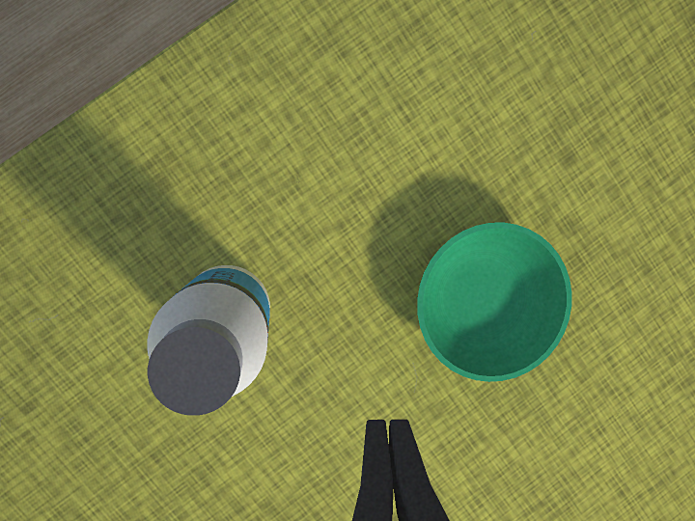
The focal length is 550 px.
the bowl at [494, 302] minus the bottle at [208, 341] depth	0.131 m
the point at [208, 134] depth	0.288 m
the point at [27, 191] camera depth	0.280 m
